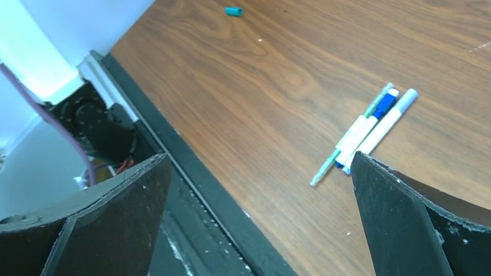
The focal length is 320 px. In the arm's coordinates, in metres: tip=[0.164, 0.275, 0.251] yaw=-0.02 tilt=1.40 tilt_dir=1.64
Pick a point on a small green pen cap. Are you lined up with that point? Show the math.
Small green pen cap: at (236, 11)
Spot straight below the gripper: (355, 235)
Offset right in the image ≈ -0.143 m
Offset up in the image ≈ 0.367 m
Image right, in the arm's axes = (cos(yaw), sin(yaw)) = (cos(-0.02), sin(-0.02)) = (1.000, -0.020)
Image up, in the arm's axes = (-sin(yaw), cos(yaw)) = (0.020, 1.000)
Move = offset right · image right + offset up · image up = -0.143 · (1.000, -0.020) + 0.367 · (0.020, 1.000) = (-0.136, 0.370) m
Target = tip + move = (0.164, 0.275) + (-0.136, 0.370) = (0.028, 0.645) m
Distance to move = √((-0.136)² + 0.370²) = 0.394 m
Lined up (within 0.02 m)? 0.394 ≥ 0.02, so no
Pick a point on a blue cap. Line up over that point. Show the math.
Blue cap: at (410, 96)
Spot straight below the gripper: (355, 235)
Offset right in the image ≈ 0.084 m
Offset up in the image ≈ 0.143 m
Image right, in the arm's axes = (cos(yaw), sin(yaw)) = (cos(-0.02), sin(-0.02)) = (1.000, -0.020)
Image up, in the arm's axes = (-sin(yaw), cos(yaw)) = (0.020, 1.000)
Move = offset right · image right + offset up · image up = 0.084 · (1.000, -0.020) + 0.143 · (0.020, 1.000) = (0.087, 0.141) m
Target = tip + move = (0.164, 0.275) + (0.087, 0.141) = (0.251, 0.416) m
Distance to move = √(0.087² + 0.141²) = 0.166 m
Lined up to begin with (within 0.02 m)? 0.166 ≥ 0.02, so no
